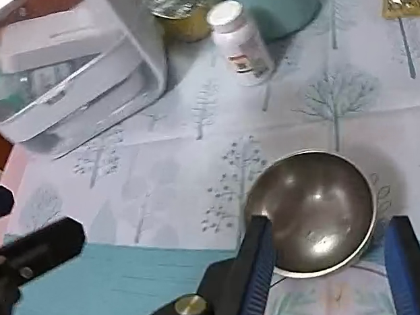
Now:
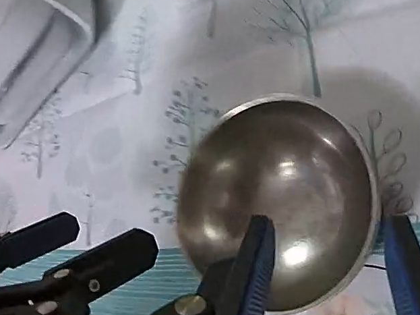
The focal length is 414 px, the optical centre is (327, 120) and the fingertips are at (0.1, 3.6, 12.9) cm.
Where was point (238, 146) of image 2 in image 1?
[280, 182]
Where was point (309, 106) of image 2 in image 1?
[336, 156]
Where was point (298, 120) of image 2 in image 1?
[327, 165]
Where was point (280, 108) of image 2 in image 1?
[314, 157]
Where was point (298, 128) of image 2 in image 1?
[326, 171]
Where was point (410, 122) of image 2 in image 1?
[395, 182]
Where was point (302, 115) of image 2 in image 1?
[329, 162]
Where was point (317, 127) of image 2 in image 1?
[340, 170]
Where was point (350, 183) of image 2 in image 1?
[358, 208]
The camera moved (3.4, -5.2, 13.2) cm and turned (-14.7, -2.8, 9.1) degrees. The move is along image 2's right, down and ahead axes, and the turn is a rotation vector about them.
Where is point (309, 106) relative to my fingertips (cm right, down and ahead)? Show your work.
Same point in image 1: (336, 156)
Lens distortion: small
Without the rotation = (336, 156) rotated by (14.7, 2.8, -9.1) degrees = (354, 46)
Parallax in y = 46 - 106 = -60 px
Pixels from centre = 46 - 120 = -74 px
Depth = (focal length * move down - pixels from centre * move ahead) / parallax = (414 * (-5.2) - (-74) * 13.2) / (-60) = (-2152.8 - (-976.8)) / (-60) = -1176 / (-60) = 19.6 cm
Right of the camera = (x - centre x) * depth / focal length = (309 - 327) * 19.6 / 414 = -0.9 cm
Down from the camera = (y - centre y) * depth / focal length = (106 - 120) * 19.6 / 414 = -0.7 cm
Offset = (right, down, depth) - fingertips = (-0.9, -0.7, 19.6) - (0.1, 3.6, 12.9) = (-1.0, -4.3, 6.7) cm
Is that point where the fingertips would close? no
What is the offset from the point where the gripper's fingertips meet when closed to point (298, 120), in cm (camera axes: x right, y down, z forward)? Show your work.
Same point in image 1: (327, 165)
Lens distortion: small
Without the rotation = (327, 165) rotated by (14.7, 2.8, -9.1) degrees = (346, 56)
Parallax in y = 56 - 120 = -64 px
Pixels from centre = 56 - 120 = -64 px
Depth = (focal length * move down - pixels from centre * move ahead) / parallax = (414 * (-5.2) - (-64) * 13.2) / (-64) = (-2152.8 - (-844.8)) / (-64) = -1308 / (-64) = 20.4 cm
Right of the camera = (x - centre x) * depth / focal length = (298 - 327) * 20.4 / 414 = -1.4 cm
Down from the camera = (y - centre y) * depth / focal length = (120 - 120) * 20.4 / 414 = 0.0 cm
Offset = (right, down, depth) - fingertips = (-1.4, 0.0, 20.4) - (0.1, 3.6, 12.9) = (-1.5, -3.6, 7.5) cm
Is that point where the fingertips would close? no
